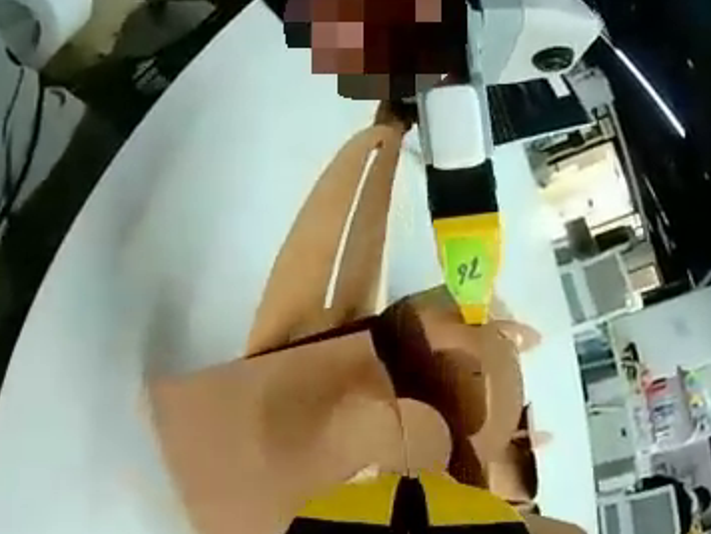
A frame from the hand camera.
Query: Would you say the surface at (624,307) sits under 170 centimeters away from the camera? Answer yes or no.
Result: no
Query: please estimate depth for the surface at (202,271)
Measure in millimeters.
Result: 240
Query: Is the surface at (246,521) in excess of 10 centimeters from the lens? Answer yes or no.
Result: yes
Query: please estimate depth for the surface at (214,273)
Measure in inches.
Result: 10
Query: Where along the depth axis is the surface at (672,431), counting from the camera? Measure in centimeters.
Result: 272
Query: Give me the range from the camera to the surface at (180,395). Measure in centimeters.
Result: 17
